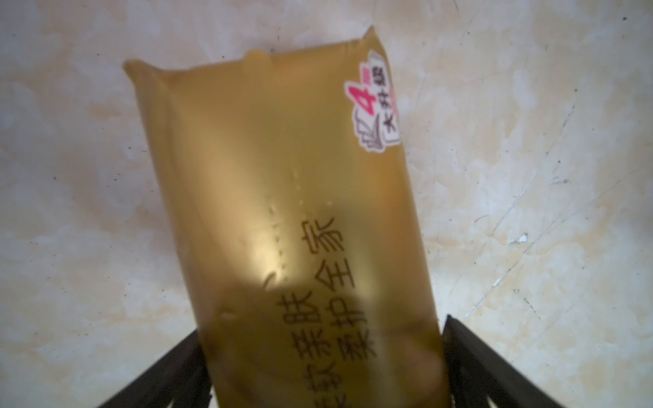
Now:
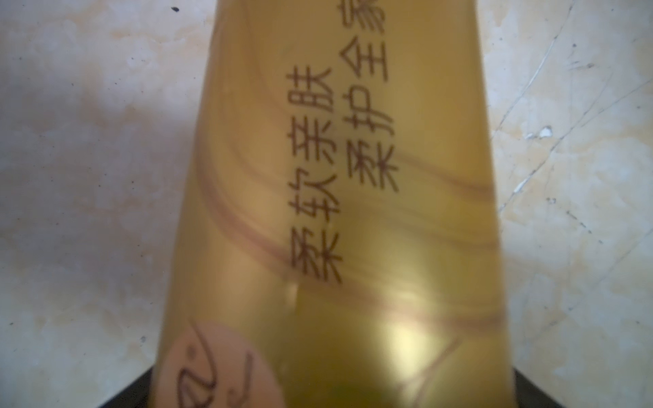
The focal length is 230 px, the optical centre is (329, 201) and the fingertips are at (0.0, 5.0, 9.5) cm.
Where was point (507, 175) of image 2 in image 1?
[491, 273]
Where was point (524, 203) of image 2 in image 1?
[498, 294]
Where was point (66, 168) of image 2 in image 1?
[80, 278]
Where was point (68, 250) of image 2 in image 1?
[107, 356]
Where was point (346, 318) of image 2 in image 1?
out of view
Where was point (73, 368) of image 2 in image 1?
out of view
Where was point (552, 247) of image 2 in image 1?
[510, 323]
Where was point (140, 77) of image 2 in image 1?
[146, 172]
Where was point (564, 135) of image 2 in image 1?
[534, 240]
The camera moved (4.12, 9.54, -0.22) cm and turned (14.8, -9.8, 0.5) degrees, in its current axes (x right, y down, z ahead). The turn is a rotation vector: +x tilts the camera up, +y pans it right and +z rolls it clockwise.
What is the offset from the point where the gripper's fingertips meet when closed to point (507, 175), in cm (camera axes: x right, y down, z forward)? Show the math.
Same point in image 1: (491, 273)
Lens distortion: small
Corrected for the turn = (491, 273) rotated by (-14.8, 9.8, -0.5) degrees = (591, 364)
Shift in y = 364 - 175 = 189 px
Pixels from centre = 364 - 201 = 163 px
Depth = (focal length * move down - pixels from centre * move ahead) / shift = (230 * 9.54 - 163 * (-0.22)) / 189 = (2194.2 - (-35.86)) / 189 = 2230.06 / 189 = 11.8 cm
Right of the camera = (x - centre x) * depth / focal length = (507 - 329) * 11.8 / 230 = 9.1 cm
Down from the camera = (y - centre y) * depth / focal length = (175 - 201) * 11.8 / 230 = -1.3 cm
From the fingertips = (right, down, depth) - fingertips = (9.1, -1.3, 11.8) - (0.0, 5.0, 9.5) = (9.1, -6.3, 2.3) cm
Is that point where the fingertips would close? no
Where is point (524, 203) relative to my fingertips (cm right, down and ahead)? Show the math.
Same point in image 1: (498, 294)
Lens distortion: small
Corrected for the turn = (498, 294) rotated by (-14.8, 9.8, -0.5) degrees = (610, 398)
Shift in y = 398 - 203 = 195 px
Pixels from centre = 398 - 201 = 197 px
Depth = (focal length * move down - pixels from centre * move ahead) / shift = (230 * 9.54 - 197 * (-0.22)) / 195 = (2194.2 - (-43.34)) / 195 = 2237.54 / 195 = 11.5 cm
Right of the camera = (x - centre x) * depth / focal length = (524 - 329) * 11.5 / 230 = 9.8 cm
Down from the camera = (y - centre y) * depth / focal length = (203 - 201) * 11.5 / 230 = 0.1 cm
From the fingertips = (right, down, depth) - fingertips = (9.8, 0.1, 11.5) - (0.0, 5.0, 9.5) = (9.8, -4.9, 2.0) cm
Is that point where the fingertips would close? no
